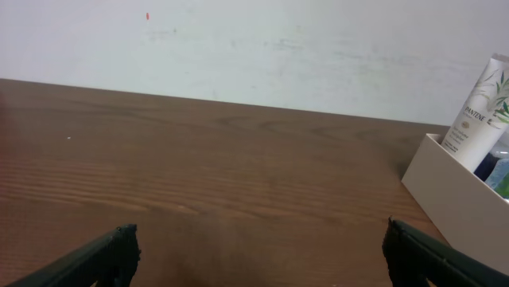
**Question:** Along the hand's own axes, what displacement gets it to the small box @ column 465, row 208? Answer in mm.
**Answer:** Right 247 mm, down 128 mm, forward 167 mm

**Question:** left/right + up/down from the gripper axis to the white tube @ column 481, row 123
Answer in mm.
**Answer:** Right 272 mm, down 41 mm

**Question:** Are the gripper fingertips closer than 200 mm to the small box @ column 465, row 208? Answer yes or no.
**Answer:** No

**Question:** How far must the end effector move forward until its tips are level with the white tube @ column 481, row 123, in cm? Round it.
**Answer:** 22 cm

